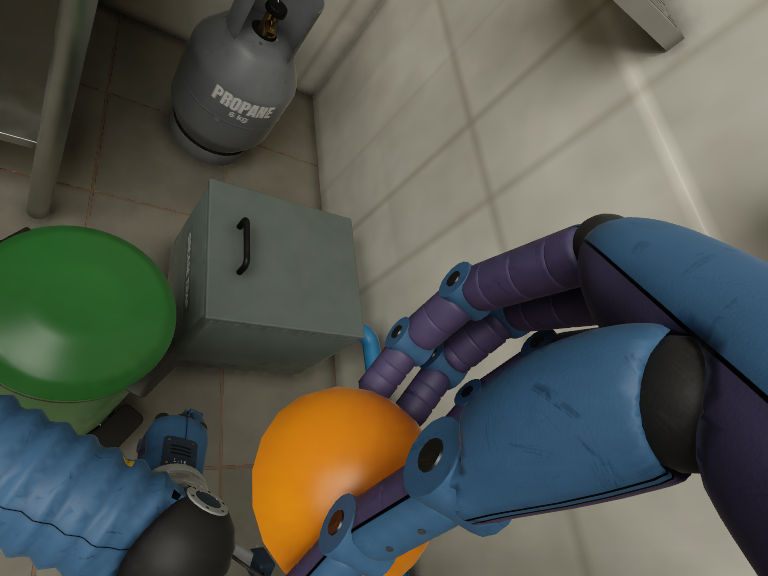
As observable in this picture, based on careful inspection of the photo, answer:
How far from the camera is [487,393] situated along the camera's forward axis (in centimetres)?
10.2

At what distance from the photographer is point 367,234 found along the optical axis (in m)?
1.28

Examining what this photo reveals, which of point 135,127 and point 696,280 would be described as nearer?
point 696,280

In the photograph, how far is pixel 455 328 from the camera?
0.18 m

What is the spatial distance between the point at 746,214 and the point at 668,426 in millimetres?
669

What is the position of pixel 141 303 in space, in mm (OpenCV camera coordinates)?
(-336, 21, 686)

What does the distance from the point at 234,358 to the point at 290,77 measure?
2.182 feet

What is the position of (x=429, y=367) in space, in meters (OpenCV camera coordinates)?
(0.018, 0.032, 0.198)

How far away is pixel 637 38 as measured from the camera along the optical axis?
2.482 ft

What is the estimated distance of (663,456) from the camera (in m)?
0.08

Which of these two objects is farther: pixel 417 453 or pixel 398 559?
pixel 398 559

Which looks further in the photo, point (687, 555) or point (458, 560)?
point (458, 560)

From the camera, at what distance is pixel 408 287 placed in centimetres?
110.7

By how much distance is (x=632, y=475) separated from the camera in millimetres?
81

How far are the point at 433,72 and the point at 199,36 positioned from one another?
0.53 metres

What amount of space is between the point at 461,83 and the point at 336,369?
29.62 inches

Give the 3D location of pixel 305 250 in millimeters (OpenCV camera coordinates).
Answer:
(-166, -79, 1043)

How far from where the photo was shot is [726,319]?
0.07 meters

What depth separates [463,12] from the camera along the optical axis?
1.11 metres

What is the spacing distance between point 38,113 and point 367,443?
39.73 inches

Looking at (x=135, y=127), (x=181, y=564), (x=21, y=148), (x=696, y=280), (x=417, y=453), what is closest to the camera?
(x=696, y=280)

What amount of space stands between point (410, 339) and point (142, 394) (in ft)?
1.96

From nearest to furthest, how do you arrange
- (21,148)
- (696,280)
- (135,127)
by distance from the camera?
(696,280) < (21,148) < (135,127)
